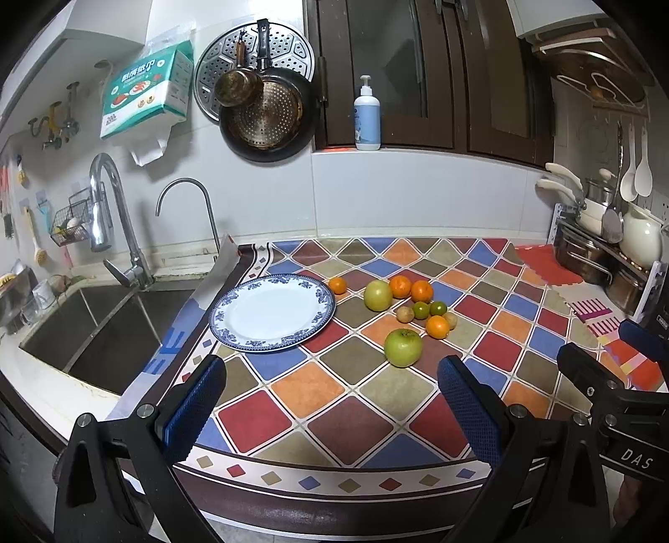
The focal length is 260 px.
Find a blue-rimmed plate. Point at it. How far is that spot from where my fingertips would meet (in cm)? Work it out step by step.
Where the fingertips would meet: at (331, 350), depth ≈ 13.1 cm
Blue-rimmed plate: at (268, 313), depth ≈ 43.1 cm
Ahead = object depth - fingertip depth = 43.1 - 13.1 = 30.0 cm
Right of the fingertips ≈ -10.8 cm
Down from the fingertips ≈ 1.7 cm
Straight-line distance = sqrt(ahead^2 + right^2 + down^2) = sqrt(30.0^2 + (-10.8)^2 + 1.7^2) = 31.9 cm
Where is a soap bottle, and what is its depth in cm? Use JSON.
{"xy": [366, 106], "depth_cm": 47.2}
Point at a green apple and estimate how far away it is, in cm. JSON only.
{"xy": [402, 347], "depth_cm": 30.1}
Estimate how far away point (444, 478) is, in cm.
17.7
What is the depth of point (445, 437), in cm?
22.0
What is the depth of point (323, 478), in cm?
19.4
